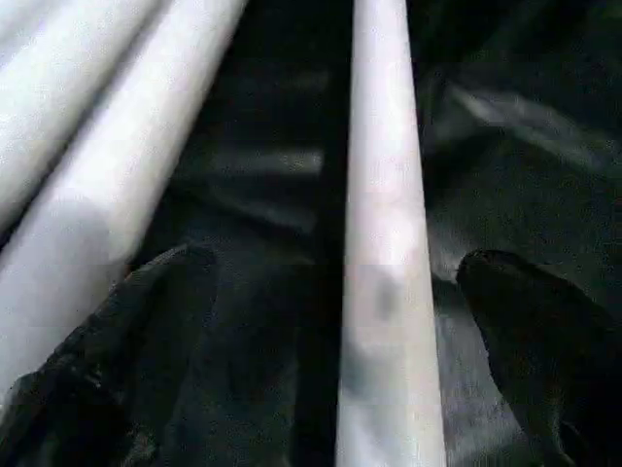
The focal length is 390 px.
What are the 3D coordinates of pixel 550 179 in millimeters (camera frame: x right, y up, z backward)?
(112, 26, -178)

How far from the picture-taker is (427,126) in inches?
7.06

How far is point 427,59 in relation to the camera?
19.5 centimetres

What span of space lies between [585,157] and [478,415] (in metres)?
0.135

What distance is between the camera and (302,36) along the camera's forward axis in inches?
7.54

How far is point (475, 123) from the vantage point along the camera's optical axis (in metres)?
0.184

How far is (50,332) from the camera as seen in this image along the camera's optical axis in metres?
0.104

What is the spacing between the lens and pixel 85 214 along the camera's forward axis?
117 millimetres

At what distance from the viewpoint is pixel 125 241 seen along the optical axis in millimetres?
124

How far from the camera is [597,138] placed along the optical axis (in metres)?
0.191

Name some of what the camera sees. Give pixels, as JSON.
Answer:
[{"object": "smooth tapered leg", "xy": [384, 244]}]

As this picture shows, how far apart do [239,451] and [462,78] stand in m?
0.192

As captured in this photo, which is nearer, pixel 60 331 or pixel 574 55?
pixel 60 331

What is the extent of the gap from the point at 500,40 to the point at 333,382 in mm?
198

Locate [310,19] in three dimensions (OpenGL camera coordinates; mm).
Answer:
(1, 111, -196)

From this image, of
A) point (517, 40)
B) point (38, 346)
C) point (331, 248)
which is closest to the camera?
point (38, 346)

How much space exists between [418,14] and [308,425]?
0.682 feet

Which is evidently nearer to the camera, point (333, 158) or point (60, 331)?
point (60, 331)
